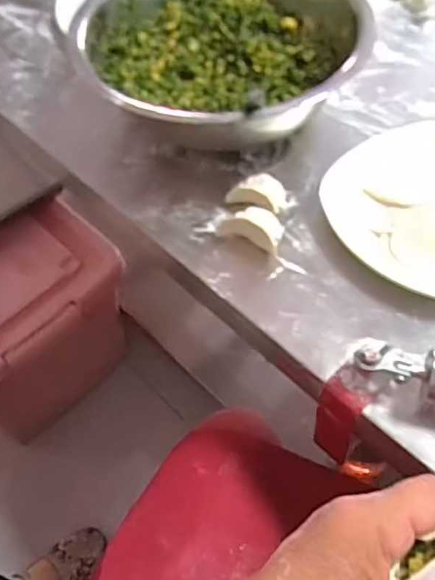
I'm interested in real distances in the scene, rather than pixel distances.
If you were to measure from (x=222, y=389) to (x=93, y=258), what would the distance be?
0.985 feet

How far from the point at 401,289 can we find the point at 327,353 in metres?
0.084

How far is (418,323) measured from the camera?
429 mm

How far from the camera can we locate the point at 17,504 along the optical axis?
1.066 meters

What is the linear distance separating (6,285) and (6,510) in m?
0.456

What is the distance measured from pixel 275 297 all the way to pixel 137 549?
8.85 inches

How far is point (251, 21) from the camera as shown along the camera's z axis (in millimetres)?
593

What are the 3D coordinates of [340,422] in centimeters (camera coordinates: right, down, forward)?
(9.2, 9.9, 42.6)

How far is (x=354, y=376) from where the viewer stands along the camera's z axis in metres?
0.404

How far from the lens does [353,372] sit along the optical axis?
0.405 meters

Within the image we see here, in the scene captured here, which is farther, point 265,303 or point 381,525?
point 265,303

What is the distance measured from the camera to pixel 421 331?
42.5 centimetres

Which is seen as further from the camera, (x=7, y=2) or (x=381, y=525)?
(x=7, y=2)

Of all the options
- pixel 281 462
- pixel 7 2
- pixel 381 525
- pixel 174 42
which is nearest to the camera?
pixel 381 525

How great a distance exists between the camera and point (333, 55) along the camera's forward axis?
1.834ft

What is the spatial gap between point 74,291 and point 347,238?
1.592 feet

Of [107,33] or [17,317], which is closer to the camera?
[107,33]

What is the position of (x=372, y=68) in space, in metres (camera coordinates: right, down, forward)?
(0.164, -0.235, 0.595)

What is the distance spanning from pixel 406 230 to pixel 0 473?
0.923 m

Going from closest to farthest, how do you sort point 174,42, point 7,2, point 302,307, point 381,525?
point 381,525 < point 302,307 < point 174,42 < point 7,2

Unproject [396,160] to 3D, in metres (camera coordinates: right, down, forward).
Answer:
(0.158, -0.114, 0.496)

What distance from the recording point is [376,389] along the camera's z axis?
400 millimetres

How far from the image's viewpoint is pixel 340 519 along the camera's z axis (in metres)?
0.218
